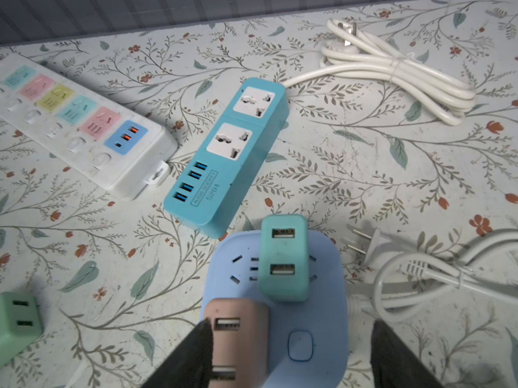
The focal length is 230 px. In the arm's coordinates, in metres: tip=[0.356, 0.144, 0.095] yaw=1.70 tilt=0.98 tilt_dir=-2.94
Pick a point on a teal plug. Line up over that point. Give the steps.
Teal plug: at (284, 233)
Where the gripper would land: (298, 335)
Error right in the image ≈ -0.004 m
Error up in the image ≈ 0.045 m
Image right, in the arm's axes = (cos(yaw), sin(yaw)) = (cos(1.70), sin(1.70)) = (-0.129, 0.992)
Image up, in the arm's axes = (-sin(yaw), cos(yaw)) = (-0.992, -0.129)
Move = error right × image right + error up × image up = -0.004 × (-0.129, 0.992) + 0.045 × (-0.992, -0.129) = (-0.044, -0.010) m
Target = tip + move = (0.356, 0.144) + (-0.044, -0.010) = (0.312, 0.134) m
Length of the move = √((-0.044)² + (-0.010)²) = 0.045 m
Lined up already (within 0.02 m)? 0.045 ≥ 0.02, so no
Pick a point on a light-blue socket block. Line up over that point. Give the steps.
Light-blue socket block: at (310, 324)
Where the gripper would land: (298, 335)
Error right in the image ≈ 0.007 m
Error up in the image ≈ 0.005 m
Image right, in the arm's axes = (cos(yaw), sin(yaw)) = (cos(1.70), sin(1.70)) = (-0.129, 0.992)
Image up, in the arm's axes = (-sin(yaw), cos(yaw)) = (-0.992, -0.129)
Move = error right × image right + error up × image up = 0.007 × (-0.129, 0.992) + 0.005 × (-0.992, -0.129) = (-0.006, 0.006) m
Target = tip + move = (0.356, 0.144) + (-0.006, 0.006) = (0.350, 0.150) m
Length of the move = √((-0.006)² + 0.006²) = 0.008 m
Lined up already (within 0.02 m)? 0.008 < 0.02, so yes
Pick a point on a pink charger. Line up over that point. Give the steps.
Pink charger: at (238, 317)
Where the gripper would land: (298, 335)
Error right in the image ≈ -0.025 m
Error up in the image ≈ 0.006 m
Image right, in the arm's axes = (cos(yaw), sin(yaw)) = (cos(1.70), sin(1.70)) = (-0.129, 0.992)
Image up, in the arm's axes = (-sin(yaw), cos(yaw)) = (-0.992, -0.129)
Move = error right × image right + error up × image up = -0.025 × (-0.129, 0.992) + 0.006 × (-0.992, -0.129) = (-0.003, -0.026) m
Target = tip + move = (0.356, 0.144) + (-0.003, -0.026) = (0.353, 0.118) m
Length of the move = √((-0.003)² + (-0.026)²) = 0.026 m
Lined up already (within 0.02 m)? 0.026 ≥ 0.02, so no
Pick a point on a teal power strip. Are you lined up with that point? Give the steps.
Teal power strip: at (208, 192)
Where the gripper would land: (298, 335)
Error right in the image ≈ -0.074 m
Error up in the image ≈ 0.099 m
Image right, in the arm's axes = (cos(yaw), sin(yaw)) = (cos(1.70), sin(1.70)) = (-0.129, 0.992)
Image up, in the arm's axes = (-sin(yaw), cos(yaw)) = (-0.992, -0.129)
Move = error right × image right + error up × image up = -0.074 × (-0.129, 0.992) + 0.099 × (-0.992, -0.129) = (-0.089, -0.086) m
Target = tip + move = (0.356, 0.144) + (-0.089, -0.086) = (0.267, 0.058) m
Length of the move = √((-0.089)² + (-0.086)²) = 0.124 m
Lined up (within 0.02 m)? 0.124 ≥ 0.02, so no
